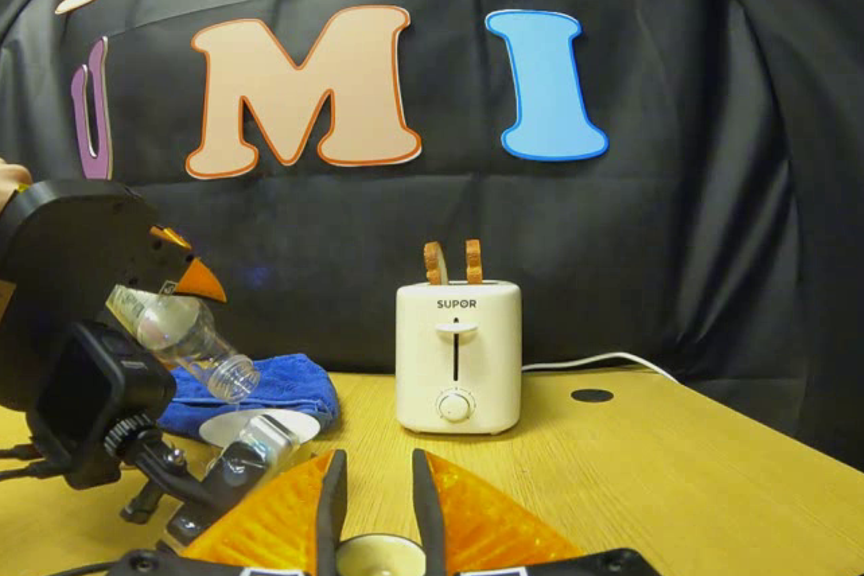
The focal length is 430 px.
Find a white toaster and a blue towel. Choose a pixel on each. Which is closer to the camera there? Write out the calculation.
White toaster: pixel (458, 319), depth: about 40.1 cm
Blue towel: pixel (296, 389), depth: about 45.7 cm
Depths: 40.1 < 45.7
Closer: white toaster
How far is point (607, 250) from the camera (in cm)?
58.9
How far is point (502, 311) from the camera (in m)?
0.396
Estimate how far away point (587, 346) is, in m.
0.620
